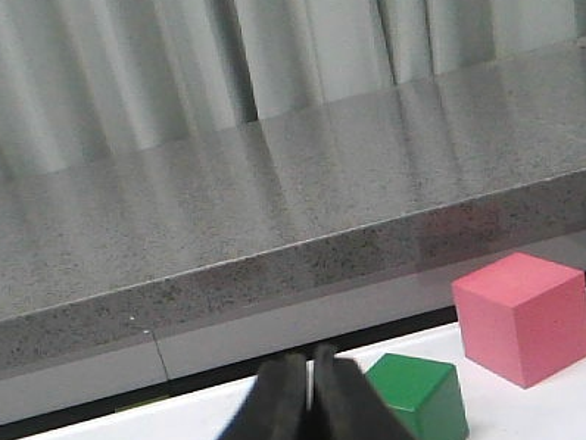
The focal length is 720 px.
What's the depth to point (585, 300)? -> 465 mm
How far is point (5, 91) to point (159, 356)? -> 733 mm
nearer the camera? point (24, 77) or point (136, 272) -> Point (136, 272)
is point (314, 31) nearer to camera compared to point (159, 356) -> No
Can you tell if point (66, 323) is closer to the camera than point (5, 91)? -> Yes
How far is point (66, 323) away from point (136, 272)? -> 63 mm
